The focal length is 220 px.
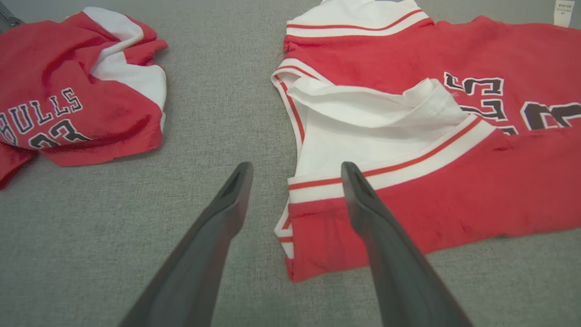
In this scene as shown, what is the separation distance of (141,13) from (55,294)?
323 mm

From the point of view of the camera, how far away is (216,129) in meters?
0.182

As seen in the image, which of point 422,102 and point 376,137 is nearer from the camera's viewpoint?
point 422,102

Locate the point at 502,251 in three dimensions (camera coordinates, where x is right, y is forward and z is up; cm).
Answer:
(14.3, 14.2, -6.4)

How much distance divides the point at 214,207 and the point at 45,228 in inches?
6.57

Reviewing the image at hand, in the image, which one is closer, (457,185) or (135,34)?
(457,185)

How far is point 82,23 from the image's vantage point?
0.667 ft

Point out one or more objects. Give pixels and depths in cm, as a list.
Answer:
- cloth (408,200): 14.7 cm

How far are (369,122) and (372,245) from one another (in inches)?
4.26

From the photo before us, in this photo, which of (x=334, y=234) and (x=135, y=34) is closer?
(x=334, y=234)

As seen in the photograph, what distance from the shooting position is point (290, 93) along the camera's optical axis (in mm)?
175

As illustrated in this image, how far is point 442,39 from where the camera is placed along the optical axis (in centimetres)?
22.0

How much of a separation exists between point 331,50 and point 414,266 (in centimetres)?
21.0

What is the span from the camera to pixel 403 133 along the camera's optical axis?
170 millimetres

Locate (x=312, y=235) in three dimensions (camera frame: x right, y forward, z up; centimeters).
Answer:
(1.5, 13.9, -5.0)

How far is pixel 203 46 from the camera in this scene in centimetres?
23.5

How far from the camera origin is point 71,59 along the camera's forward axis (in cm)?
17.9

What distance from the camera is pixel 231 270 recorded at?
0.137 meters
